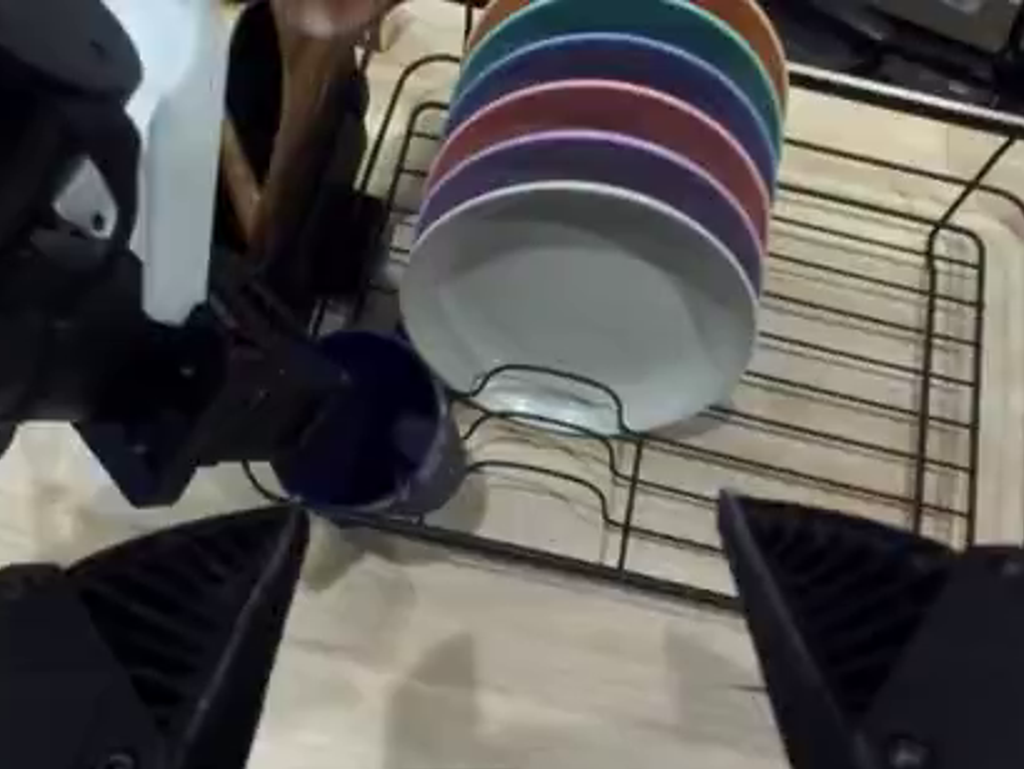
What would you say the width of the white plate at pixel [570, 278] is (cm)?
17.0 centimetres
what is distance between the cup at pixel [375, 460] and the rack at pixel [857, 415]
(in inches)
12.1 inches
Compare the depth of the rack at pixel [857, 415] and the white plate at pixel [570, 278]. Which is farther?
the rack
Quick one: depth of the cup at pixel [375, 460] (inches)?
15.8 inches
